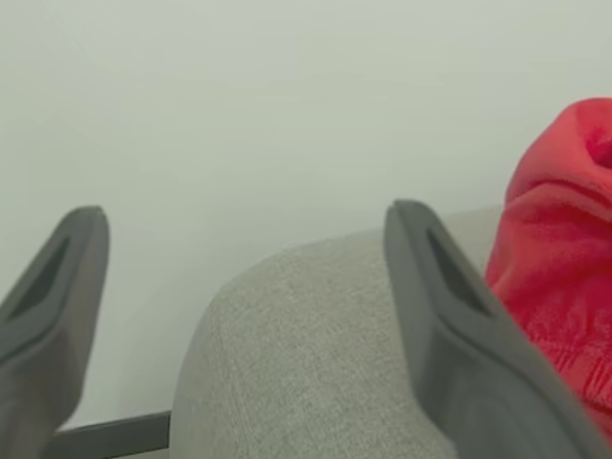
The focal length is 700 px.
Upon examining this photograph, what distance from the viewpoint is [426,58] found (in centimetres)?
66.0

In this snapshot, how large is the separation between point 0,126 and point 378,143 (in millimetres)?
347

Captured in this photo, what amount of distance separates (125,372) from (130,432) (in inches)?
3.08

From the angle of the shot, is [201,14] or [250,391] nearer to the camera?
[250,391]

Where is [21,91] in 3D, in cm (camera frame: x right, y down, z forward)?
(-24.3, -12.1, 57.7)

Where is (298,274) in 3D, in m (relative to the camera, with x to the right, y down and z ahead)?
(-0.004, 0.025, 0.401)

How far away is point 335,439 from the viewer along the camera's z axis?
0.275 meters

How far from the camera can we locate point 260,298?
388 millimetres

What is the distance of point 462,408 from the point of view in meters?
0.083

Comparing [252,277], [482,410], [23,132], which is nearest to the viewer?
[482,410]

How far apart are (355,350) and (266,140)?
364 millimetres

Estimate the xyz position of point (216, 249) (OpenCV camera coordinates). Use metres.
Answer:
(-0.088, 0.018, 0.684)

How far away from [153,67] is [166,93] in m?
0.026

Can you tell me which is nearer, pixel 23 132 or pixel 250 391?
pixel 250 391

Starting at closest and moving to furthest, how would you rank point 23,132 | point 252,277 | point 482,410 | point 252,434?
point 482,410 < point 252,434 < point 252,277 < point 23,132

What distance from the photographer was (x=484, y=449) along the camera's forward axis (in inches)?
3.08

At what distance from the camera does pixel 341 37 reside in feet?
2.075

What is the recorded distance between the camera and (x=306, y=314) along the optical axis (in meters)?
0.357

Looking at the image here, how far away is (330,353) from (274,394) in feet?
0.105

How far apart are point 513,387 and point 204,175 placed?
1.927 feet

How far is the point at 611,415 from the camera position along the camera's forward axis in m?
0.190

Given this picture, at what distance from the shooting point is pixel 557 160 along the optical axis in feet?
0.679
